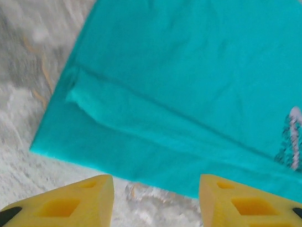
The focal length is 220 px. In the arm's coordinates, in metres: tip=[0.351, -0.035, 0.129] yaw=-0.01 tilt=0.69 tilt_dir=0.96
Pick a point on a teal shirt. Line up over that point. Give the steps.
Teal shirt: pixel (194, 54)
Spot straight below the gripper: (104, 157)
Offset right in the picture ≈ 0.098 m
Offset up in the picture ≈ 0.108 m
Picture right, in the arm's axes = (cos(yaw), sin(yaw)) = (cos(-0.01), sin(-0.01)) = (1.000, -0.010)
Picture up, in the arm's axes = (-sin(yaw), cos(yaw)) = (0.010, 1.000)
Move = offset right × picture right + offset up × picture up = 0.098 × (1.000, -0.010) + 0.108 × (0.010, 1.000) = (0.099, 0.107) m
New position = tip + move = (0.351, -0.035) + (0.099, 0.107) = (0.450, 0.072) m
Distance to move = √(0.099² + 0.107²) = 0.146 m
Lined up already (within 0.02 m)? 0.146 ≥ 0.02, so no
